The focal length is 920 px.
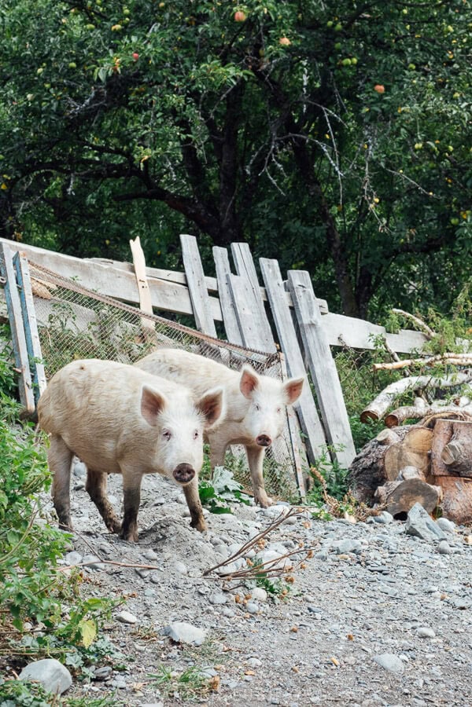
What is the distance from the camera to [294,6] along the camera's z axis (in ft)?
36.4

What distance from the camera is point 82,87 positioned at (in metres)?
11.8

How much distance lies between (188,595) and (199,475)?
2.74m

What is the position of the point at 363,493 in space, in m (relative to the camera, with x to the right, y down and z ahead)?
(1.12, 1.23, 8.00)

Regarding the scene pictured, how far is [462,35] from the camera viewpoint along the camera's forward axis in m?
11.6

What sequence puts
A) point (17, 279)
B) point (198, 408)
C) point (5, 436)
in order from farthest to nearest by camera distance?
point (17, 279) → point (198, 408) → point (5, 436)

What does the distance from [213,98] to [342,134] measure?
198 centimetres

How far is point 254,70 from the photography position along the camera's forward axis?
11.9 m

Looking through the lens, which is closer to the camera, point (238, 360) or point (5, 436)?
point (5, 436)

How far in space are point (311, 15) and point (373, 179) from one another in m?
2.53

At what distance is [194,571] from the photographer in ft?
16.1

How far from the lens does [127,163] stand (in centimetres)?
1354

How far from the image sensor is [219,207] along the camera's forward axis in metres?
13.6

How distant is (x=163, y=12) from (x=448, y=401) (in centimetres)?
589

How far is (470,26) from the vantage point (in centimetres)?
1148

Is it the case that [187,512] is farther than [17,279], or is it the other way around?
[17,279]

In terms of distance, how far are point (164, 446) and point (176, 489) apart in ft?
6.80

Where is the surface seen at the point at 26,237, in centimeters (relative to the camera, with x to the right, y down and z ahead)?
(-359, -199, 1568)

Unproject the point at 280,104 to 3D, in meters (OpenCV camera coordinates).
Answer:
(0.62, -3.48, 12.79)

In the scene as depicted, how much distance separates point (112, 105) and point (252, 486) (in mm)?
6946

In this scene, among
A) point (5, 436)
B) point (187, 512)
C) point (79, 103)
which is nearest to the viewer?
point (5, 436)

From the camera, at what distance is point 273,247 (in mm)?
13203

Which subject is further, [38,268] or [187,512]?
[38,268]
